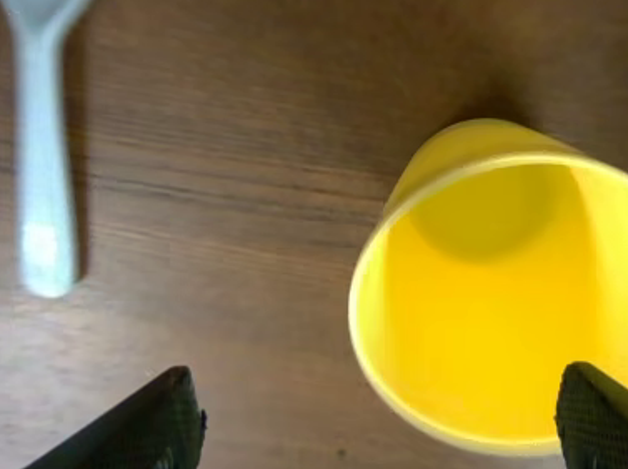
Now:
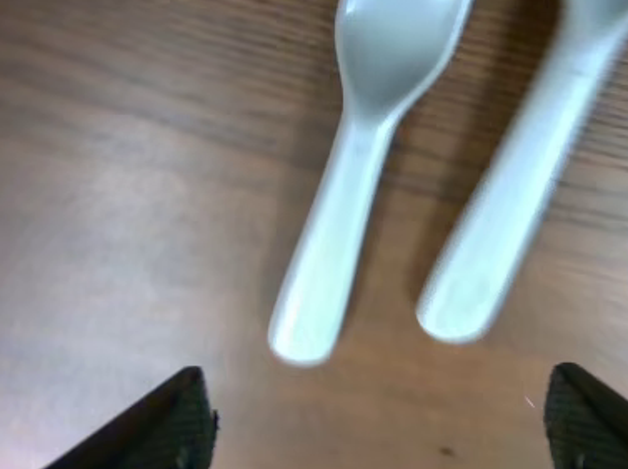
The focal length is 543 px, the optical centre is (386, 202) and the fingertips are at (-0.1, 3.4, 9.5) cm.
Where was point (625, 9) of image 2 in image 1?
[46, 21]
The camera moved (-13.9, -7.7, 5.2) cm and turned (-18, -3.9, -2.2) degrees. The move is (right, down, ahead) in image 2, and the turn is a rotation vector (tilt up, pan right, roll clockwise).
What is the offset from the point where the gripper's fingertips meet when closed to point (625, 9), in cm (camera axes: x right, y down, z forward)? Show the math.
Same point in image 1: (46, 21)
Lens distortion: small
With the camera's turn undone = (46, 21) rotated by (18, 3.9, 2.2) degrees = (53, -200)
Disparity in x = 53 − 625 = -572 px
Pixels from centre = 53 − 386 = -333 px
Depth = (focal length × move right − pixels from centre × move ahead) / disparity = (543 × (-13.9) − (-333) × 5.2) / (-572) = (-7547.7 − (-1731.6)) / (-572) = -5816.1 / (-572) = 10.2 cm
Right of the camera = (x − centre x) × depth / focal length = (625 − 386) × 10.2 / 543 = 4.5 cm
Down from the camera = (y − centre y) × depth / focal length = (9 − 202) × 10.2 / 543 = -3.6 cm
From the fingertips = (right, down, depth) − fingertips = (4.5, -3.6, 10.2) − (-0.1, 3.4, 9.5) = (4.6, -7.0, 0.7) cm
Between the fingers? no
